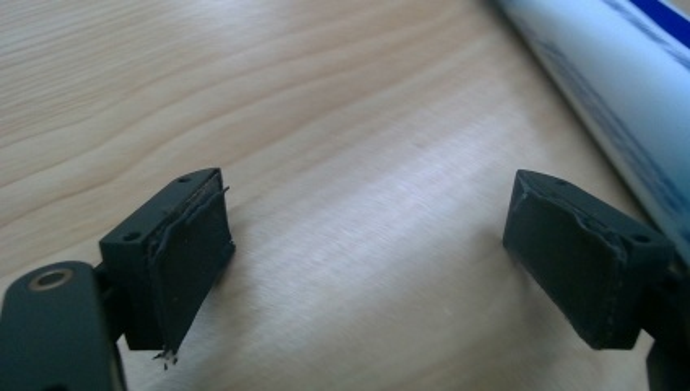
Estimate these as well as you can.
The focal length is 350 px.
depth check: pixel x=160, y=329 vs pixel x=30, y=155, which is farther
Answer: pixel x=30, y=155
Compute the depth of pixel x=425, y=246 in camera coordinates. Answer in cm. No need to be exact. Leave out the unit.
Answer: 10
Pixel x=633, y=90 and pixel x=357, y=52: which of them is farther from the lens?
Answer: pixel x=357, y=52
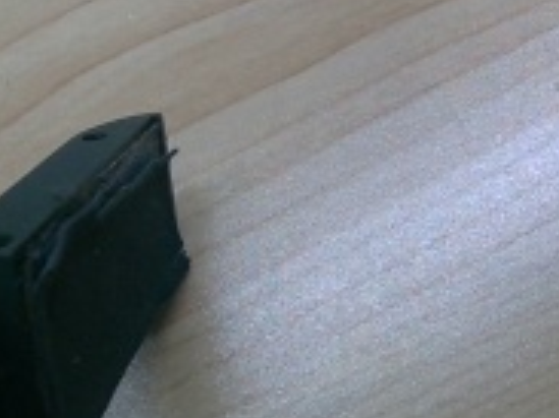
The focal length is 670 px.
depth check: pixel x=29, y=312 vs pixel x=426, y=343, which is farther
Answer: pixel x=426, y=343
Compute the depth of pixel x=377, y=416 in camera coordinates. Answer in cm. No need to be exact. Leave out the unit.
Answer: 10
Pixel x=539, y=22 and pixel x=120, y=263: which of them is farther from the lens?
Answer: pixel x=539, y=22
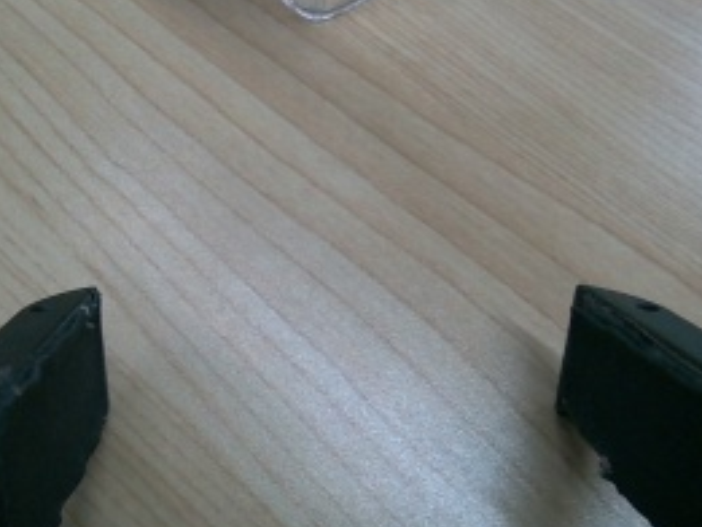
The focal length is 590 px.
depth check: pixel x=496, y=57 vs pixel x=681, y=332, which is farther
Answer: pixel x=496, y=57
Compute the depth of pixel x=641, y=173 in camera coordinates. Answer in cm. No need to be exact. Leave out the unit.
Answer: 13
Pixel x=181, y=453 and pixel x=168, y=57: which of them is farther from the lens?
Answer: pixel x=168, y=57
